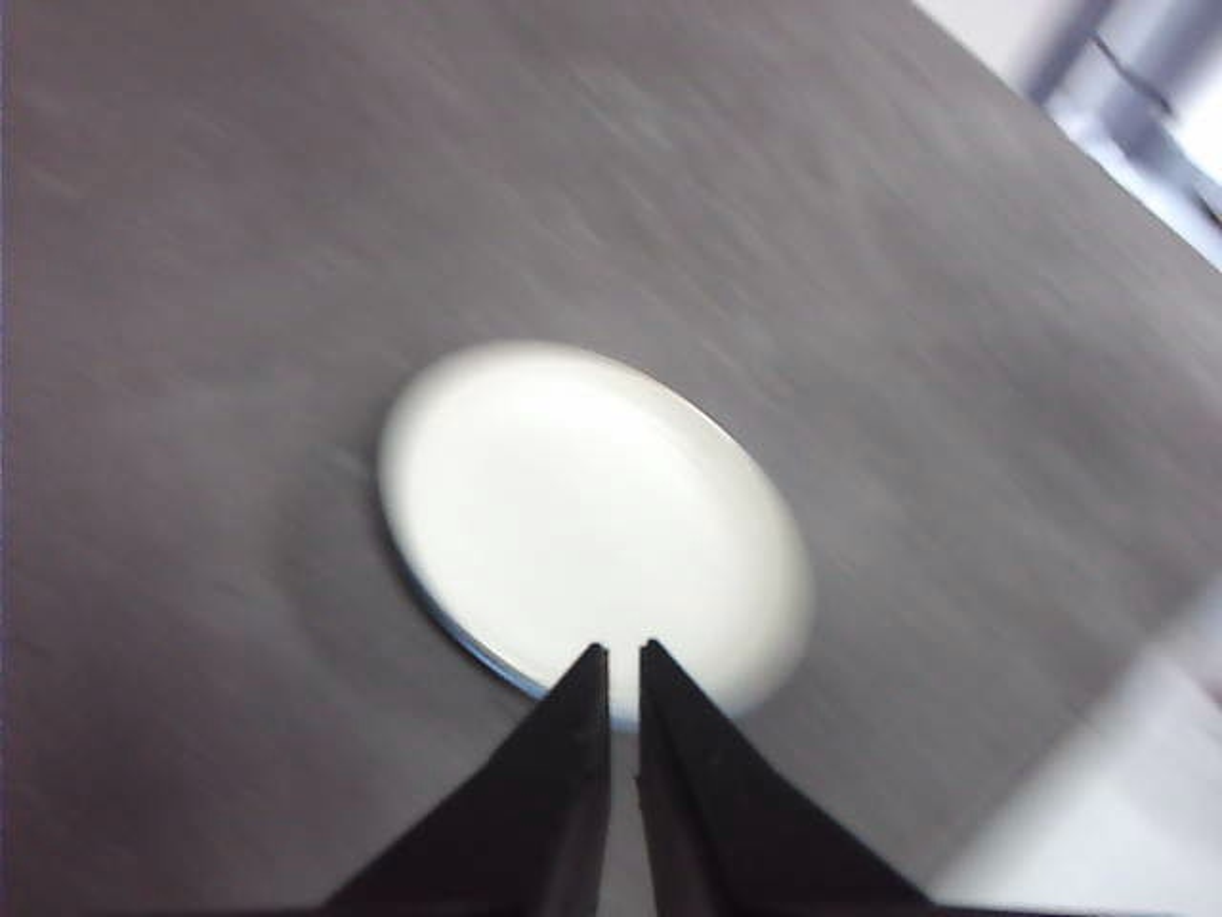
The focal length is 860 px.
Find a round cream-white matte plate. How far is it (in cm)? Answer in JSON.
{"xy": [589, 526], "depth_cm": 45.2}
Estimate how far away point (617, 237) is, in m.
0.61
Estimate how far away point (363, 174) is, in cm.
56.7
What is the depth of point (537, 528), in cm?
44.3
